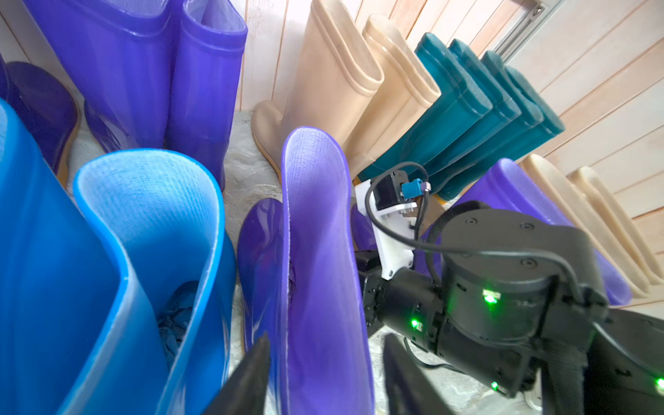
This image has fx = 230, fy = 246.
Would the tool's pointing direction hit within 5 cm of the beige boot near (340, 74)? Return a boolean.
False
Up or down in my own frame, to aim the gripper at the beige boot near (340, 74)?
Up
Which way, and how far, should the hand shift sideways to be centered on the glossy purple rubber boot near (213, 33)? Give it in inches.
3.4 in left
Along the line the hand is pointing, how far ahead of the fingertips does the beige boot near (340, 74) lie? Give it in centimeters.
22.5 cm
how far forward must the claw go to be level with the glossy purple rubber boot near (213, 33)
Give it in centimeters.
15.3 cm
